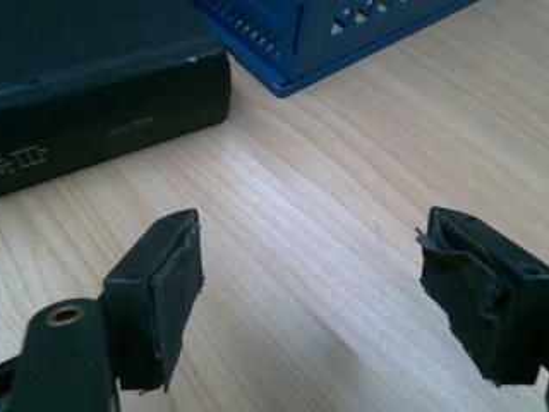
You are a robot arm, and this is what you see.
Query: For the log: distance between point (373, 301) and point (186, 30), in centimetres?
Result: Close to 12.9 centimetres.
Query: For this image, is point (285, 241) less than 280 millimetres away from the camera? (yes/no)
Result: Yes.
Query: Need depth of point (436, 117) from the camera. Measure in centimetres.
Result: 19.7 centimetres, roughly.
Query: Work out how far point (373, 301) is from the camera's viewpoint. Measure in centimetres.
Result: Around 13.8 centimetres.
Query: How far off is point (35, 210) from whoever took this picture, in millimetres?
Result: 143 millimetres, roughly.
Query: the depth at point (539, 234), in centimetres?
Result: The depth is 16.2 centimetres.
